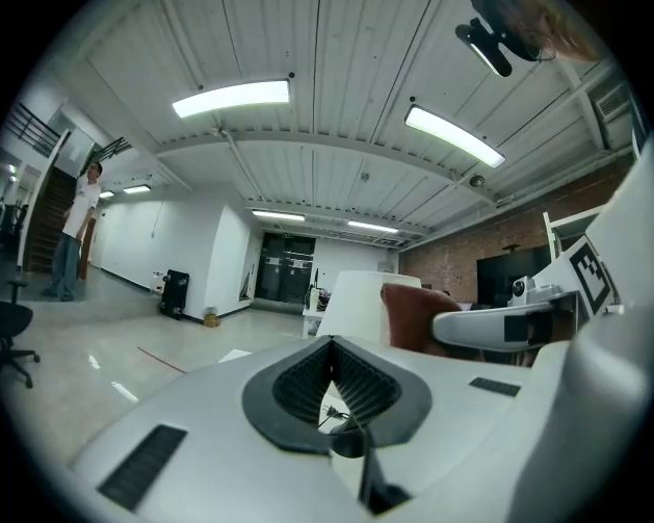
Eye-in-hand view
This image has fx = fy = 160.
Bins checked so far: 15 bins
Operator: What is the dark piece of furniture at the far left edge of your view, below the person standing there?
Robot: A black office chair
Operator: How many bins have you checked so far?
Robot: I have checked 15 bins so far.
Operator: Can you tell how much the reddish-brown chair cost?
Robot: No, I can't tell its price from what I see.
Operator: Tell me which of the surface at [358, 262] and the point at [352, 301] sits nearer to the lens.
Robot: The point at [352, 301].
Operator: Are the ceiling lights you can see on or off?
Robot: The ceiling lights are on.
